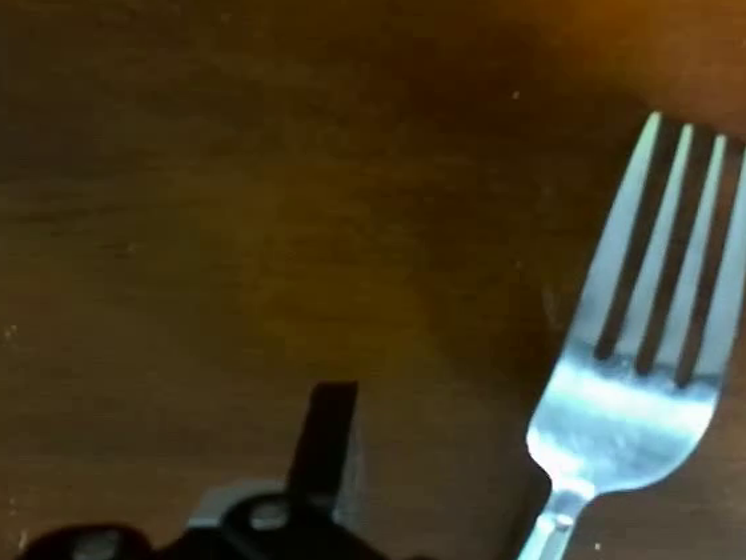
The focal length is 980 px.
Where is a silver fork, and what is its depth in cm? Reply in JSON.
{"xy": [629, 418], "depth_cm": 15.9}
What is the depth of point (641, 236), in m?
0.16
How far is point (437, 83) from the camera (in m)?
0.16
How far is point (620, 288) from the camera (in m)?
0.16
